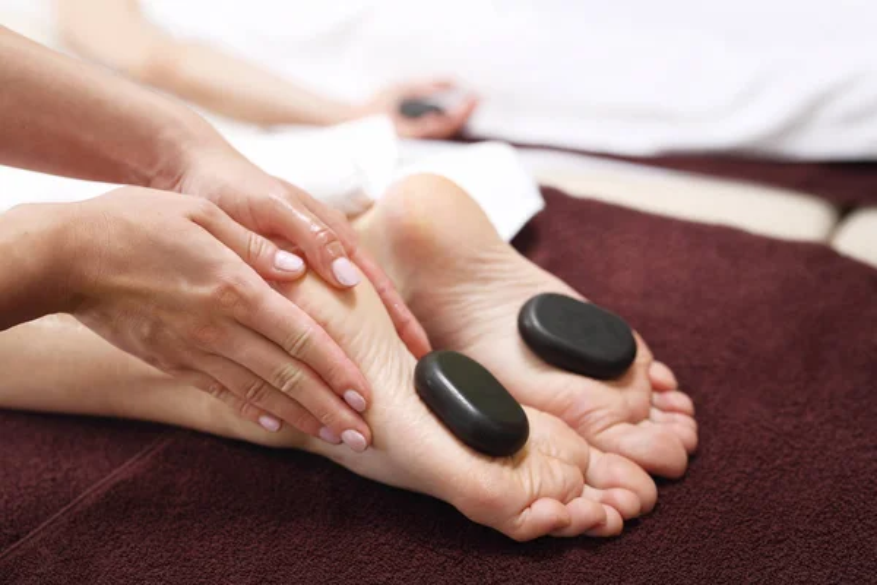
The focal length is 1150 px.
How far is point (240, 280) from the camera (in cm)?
54.0
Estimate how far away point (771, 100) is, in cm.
82.8
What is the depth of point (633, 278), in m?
0.723
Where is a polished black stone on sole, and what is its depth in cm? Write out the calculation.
Location: (471, 402)
Opposite edges: (421, 359), (522, 446)
Apparent span = sqrt((522 - 421)^2 + (446 - 359)^2) = 133 px
True span: about 6.7 cm
Distance = focal length * true span / apparent span = 1150 * 6.7 / 133 = 57.9 cm
